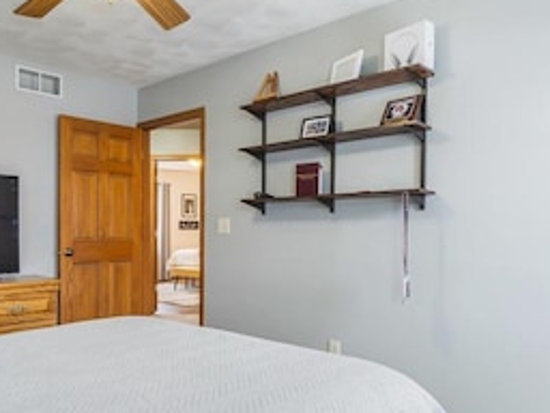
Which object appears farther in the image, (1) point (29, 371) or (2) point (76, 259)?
(2) point (76, 259)

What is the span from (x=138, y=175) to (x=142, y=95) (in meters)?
0.72

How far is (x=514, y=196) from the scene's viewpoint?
108 inches

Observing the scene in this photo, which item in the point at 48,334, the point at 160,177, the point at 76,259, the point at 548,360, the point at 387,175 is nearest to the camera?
the point at 48,334

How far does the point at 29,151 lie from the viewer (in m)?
3.85

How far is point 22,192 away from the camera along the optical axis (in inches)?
150

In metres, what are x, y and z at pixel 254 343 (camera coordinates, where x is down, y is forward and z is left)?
(0.53, 1.99, 0.09)

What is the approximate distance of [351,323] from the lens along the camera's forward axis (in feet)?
10.7

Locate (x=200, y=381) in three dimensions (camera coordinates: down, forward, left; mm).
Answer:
(516, 1479, 226)

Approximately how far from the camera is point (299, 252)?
140 inches

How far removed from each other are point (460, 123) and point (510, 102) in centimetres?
24

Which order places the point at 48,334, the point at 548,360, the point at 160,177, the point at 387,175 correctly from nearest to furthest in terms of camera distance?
the point at 48,334 < the point at 548,360 < the point at 387,175 < the point at 160,177

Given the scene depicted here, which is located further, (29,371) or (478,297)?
(478,297)

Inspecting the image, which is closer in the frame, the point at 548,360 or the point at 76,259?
the point at 548,360

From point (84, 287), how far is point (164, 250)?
5676 millimetres

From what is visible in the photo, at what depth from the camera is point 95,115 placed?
4.33 meters

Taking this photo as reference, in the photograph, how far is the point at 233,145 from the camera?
3.94m

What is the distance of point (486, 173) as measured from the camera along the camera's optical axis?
284 cm

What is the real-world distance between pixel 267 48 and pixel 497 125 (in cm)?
167

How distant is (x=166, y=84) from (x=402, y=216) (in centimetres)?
240

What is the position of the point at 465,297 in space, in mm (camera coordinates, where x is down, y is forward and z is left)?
(493, 2864, -971)

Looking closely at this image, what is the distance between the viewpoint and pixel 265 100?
3567 mm

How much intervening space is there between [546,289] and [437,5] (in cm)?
158
